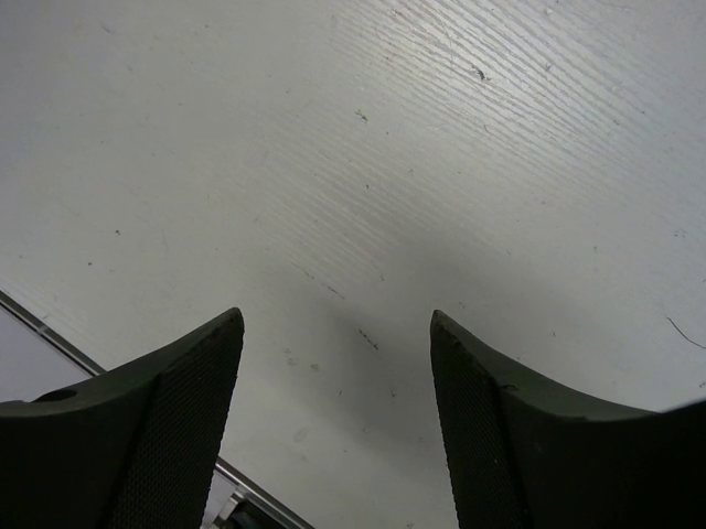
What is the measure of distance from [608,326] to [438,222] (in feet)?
0.338

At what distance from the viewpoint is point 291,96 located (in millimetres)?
233

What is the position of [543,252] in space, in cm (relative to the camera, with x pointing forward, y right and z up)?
(22.1, 9.7, 0.9)

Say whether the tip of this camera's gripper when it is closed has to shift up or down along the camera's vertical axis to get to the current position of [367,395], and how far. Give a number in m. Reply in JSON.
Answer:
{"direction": "down", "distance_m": 0.059}

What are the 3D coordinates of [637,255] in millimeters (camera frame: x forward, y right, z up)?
(210, 140, 8)

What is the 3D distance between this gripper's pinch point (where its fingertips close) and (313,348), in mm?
122

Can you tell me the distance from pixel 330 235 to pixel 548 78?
0.440 feet

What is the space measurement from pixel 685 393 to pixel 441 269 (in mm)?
140

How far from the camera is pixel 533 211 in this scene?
0.217 m

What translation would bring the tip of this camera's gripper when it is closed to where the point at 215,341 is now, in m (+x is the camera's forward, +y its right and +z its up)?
(-0.028, -0.032, -0.003)

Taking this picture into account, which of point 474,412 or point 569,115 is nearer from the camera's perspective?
point 474,412

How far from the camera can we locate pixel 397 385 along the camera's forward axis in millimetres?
258

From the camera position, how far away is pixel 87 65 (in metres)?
0.257

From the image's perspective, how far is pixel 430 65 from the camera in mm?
213

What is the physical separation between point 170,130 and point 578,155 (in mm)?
224

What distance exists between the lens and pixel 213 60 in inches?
9.38

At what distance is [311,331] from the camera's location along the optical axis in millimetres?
263

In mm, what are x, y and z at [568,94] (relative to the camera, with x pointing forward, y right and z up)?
(201, 101, 83)

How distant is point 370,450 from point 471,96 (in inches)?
8.45

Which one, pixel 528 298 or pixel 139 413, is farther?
pixel 528 298

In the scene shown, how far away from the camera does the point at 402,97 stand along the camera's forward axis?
0.721 ft

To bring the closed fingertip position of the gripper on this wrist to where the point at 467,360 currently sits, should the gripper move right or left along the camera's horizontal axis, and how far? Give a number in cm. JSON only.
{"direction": "right", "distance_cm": 3.3}

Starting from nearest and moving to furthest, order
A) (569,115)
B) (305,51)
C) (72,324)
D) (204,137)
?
(569,115), (305,51), (204,137), (72,324)

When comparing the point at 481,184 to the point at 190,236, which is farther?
the point at 190,236

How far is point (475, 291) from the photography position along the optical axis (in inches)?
9.20

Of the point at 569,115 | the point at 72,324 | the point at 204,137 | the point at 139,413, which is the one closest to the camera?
the point at 139,413

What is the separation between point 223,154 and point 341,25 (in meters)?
0.096
